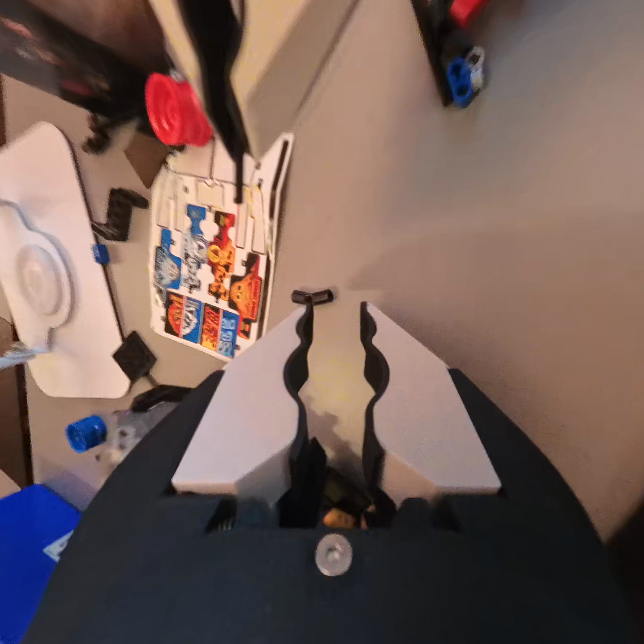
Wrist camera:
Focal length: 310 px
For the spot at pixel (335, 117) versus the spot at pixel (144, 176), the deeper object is the spot at pixel (144, 176).
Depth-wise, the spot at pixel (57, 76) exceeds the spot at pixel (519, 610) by 6.0 in.
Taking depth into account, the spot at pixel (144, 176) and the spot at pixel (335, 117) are 5.6 in apart.
